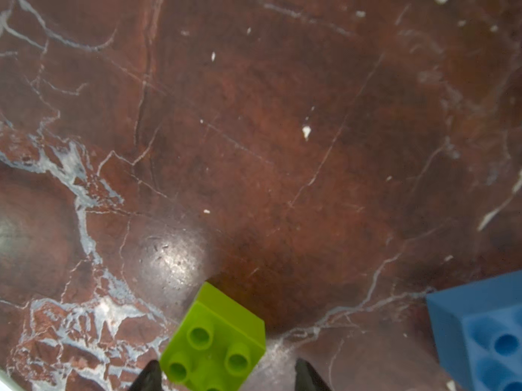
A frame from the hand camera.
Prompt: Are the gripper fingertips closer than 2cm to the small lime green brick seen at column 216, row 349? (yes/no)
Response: yes

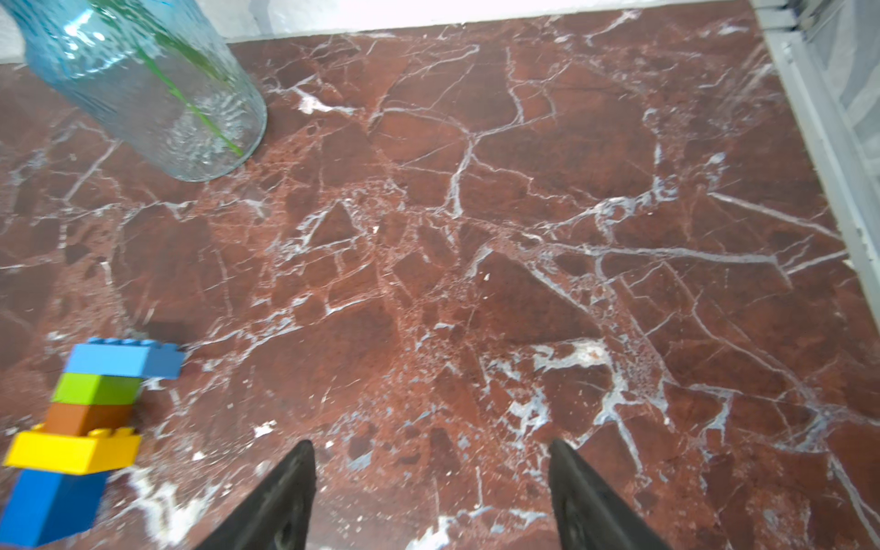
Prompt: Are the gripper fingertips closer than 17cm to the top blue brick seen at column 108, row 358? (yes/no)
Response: no

